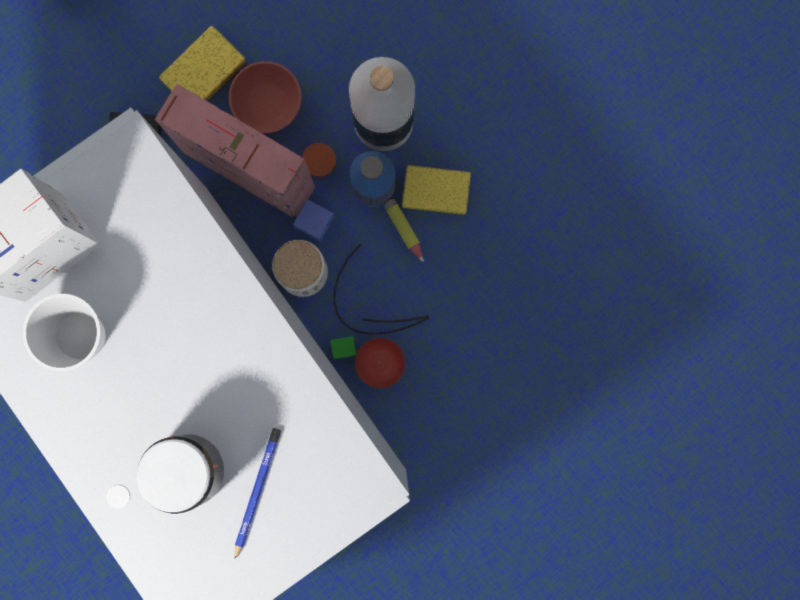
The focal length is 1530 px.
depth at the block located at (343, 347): 221 centimeters
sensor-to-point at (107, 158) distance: 165 centimeters
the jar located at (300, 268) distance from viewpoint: 211 centimeters
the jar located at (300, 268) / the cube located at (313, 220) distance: 12 centimeters
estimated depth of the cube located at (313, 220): 221 centimeters
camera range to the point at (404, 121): 208 centimeters
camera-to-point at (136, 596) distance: 221 centimeters
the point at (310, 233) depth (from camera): 220 centimeters
